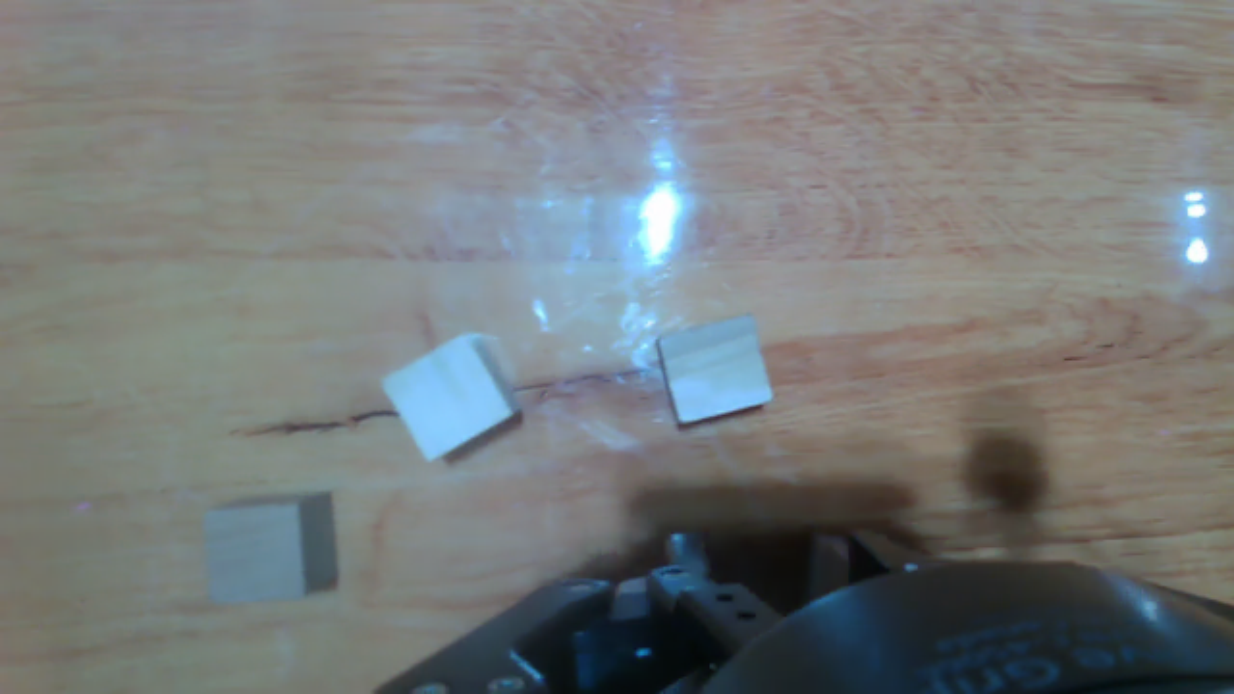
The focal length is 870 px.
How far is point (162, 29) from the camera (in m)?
0.297
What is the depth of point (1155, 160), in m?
0.297
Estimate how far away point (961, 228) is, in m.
0.297
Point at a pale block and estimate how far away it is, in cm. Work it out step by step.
Position in the image: (448, 392)
Opposite edges: (432, 352), (479, 434)
Size in the image = sqrt((479 - 432)**2 + (434 - 352)**2) = 95 px
Actual size ~ 2.9 cm
Depth = focal length * actual size / size in the image = 870 * 2.9 / 95 = 26.6 cm
